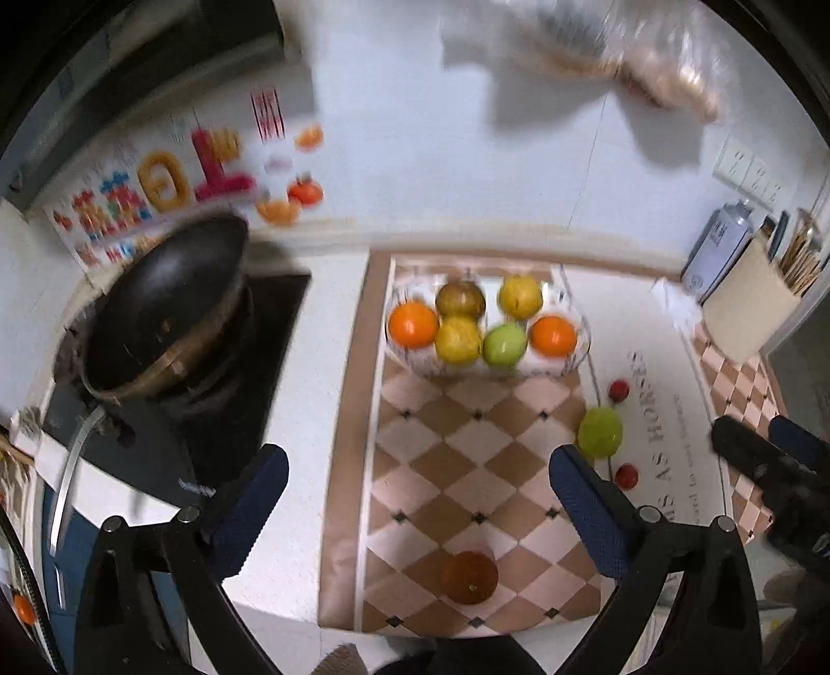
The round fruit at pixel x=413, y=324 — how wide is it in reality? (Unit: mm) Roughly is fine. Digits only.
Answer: 59
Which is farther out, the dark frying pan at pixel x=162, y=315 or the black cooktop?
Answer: dark frying pan
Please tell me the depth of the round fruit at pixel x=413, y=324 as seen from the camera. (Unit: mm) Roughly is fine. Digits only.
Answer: 364
